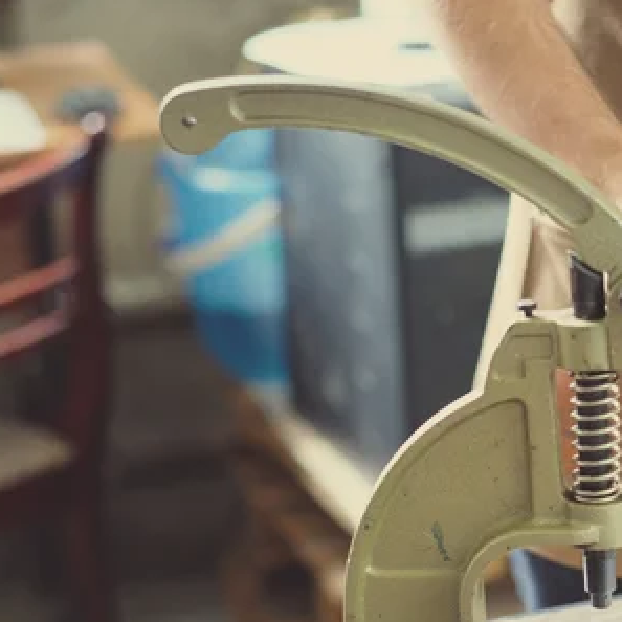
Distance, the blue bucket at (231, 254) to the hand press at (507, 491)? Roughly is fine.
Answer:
1.9m.
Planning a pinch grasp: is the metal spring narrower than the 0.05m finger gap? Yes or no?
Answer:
Yes.
